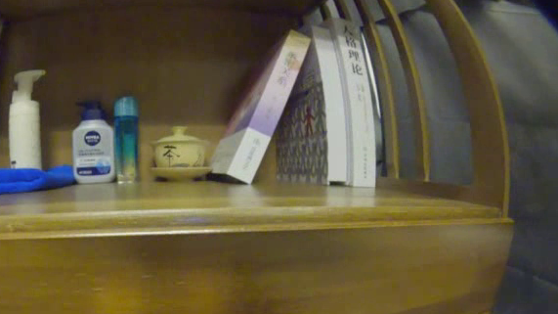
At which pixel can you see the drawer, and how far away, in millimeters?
(157, 310), 108 millimeters

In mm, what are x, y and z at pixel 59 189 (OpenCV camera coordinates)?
(-258, 33, 307)

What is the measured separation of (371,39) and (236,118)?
0.244m

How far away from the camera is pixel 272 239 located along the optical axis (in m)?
0.129

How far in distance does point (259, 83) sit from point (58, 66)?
0.332 m

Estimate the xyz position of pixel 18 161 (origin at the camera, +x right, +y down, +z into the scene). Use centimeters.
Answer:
(-33.1, -1.5, 31.0)

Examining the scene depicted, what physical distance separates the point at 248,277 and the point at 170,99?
427mm

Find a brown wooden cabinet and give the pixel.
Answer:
[442, 174]

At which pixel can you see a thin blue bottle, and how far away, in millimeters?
[125, 137], 422 millimeters

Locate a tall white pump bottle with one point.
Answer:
(25,123)

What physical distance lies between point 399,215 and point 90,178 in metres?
0.400

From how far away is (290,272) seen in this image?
132 mm

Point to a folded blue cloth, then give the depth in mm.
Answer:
[7, 181], 255 mm

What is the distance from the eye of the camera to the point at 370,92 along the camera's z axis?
15.96 inches

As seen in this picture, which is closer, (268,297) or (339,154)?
(268,297)

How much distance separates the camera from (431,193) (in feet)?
1.009

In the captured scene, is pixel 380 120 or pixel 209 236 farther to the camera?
pixel 380 120

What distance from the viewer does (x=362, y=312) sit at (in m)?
0.147

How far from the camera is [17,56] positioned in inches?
15.24

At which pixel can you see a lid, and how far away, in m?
(180,134), 0.433 m

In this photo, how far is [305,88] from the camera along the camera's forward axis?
43.3 cm

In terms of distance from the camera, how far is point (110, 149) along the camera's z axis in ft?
1.338
